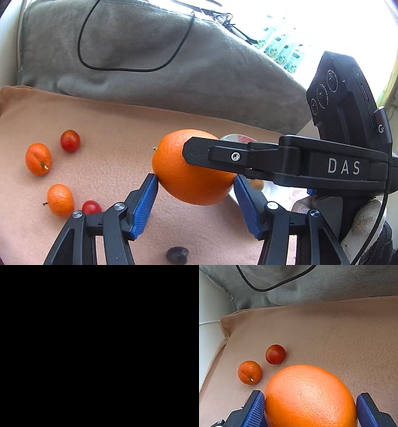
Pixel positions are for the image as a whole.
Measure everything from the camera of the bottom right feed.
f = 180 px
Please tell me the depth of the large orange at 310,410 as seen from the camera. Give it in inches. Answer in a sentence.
The large orange at 310,410 lies at roughly 3.9 inches from the camera.
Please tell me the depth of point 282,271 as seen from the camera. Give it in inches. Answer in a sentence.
Point 282,271 lies at roughly 10.0 inches from the camera.
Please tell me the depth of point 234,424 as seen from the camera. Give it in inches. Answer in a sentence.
Point 234,424 lies at roughly 3.2 inches from the camera.
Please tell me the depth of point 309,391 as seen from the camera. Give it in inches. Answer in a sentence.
Point 309,391 lies at roughly 4.1 inches from the camera.
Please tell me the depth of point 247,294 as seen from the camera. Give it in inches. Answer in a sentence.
Point 247,294 lies at roughly 15.3 inches from the camera.
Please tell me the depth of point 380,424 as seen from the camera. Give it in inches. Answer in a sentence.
Point 380,424 lies at roughly 3.1 inches from the camera.
